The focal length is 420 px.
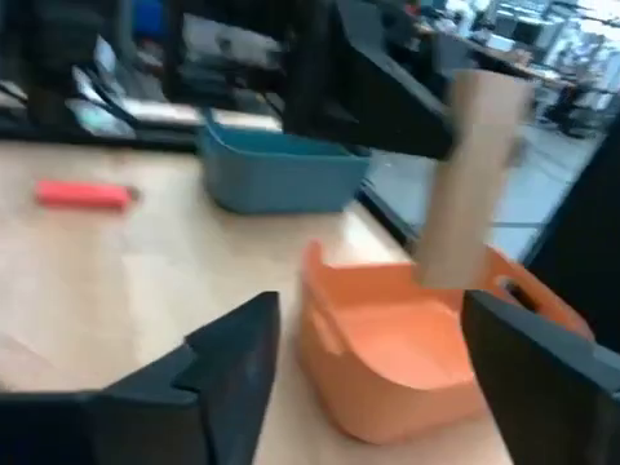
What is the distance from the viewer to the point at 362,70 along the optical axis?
150mm

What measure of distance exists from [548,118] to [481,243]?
20.120ft

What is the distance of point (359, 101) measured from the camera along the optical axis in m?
0.15

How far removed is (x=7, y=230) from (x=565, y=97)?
19.907 ft

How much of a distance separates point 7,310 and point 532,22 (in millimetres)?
5551

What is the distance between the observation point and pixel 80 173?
459mm

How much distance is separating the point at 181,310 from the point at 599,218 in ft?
4.35

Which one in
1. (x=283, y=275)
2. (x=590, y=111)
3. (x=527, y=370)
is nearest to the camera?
(x=527, y=370)

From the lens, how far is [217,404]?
6.3cm

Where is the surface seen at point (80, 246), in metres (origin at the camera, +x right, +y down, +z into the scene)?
(-0.195, 0.012, 0.363)

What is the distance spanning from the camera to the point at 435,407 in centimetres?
24.9

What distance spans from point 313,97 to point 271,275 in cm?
25.0

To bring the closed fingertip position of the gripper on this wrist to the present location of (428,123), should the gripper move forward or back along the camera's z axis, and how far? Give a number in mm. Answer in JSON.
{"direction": "forward", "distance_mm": 26}

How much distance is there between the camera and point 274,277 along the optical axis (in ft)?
1.29

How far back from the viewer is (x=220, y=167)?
0.44 m

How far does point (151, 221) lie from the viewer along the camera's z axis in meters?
0.42

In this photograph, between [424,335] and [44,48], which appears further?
[44,48]

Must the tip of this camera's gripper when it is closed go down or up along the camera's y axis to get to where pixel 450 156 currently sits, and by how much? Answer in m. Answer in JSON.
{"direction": "up", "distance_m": 0.043}

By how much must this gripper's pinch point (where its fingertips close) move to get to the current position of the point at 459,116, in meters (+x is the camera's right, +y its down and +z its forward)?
(0.031, -0.056, 0.021)

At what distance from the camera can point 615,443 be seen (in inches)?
2.08

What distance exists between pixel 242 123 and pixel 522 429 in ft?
2.23

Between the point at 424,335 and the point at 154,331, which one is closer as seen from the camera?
the point at 154,331

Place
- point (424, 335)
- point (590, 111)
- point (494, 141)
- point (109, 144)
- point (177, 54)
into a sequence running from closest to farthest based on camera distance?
point (494, 141), point (177, 54), point (424, 335), point (109, 144), point (590, 111)

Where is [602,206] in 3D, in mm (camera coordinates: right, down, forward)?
(886, -80, 1212)

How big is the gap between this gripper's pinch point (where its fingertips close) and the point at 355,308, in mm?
264

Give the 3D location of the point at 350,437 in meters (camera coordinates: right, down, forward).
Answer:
(0.027, 0.135, 0.272)

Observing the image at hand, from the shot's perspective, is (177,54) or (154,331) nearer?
(177,54)
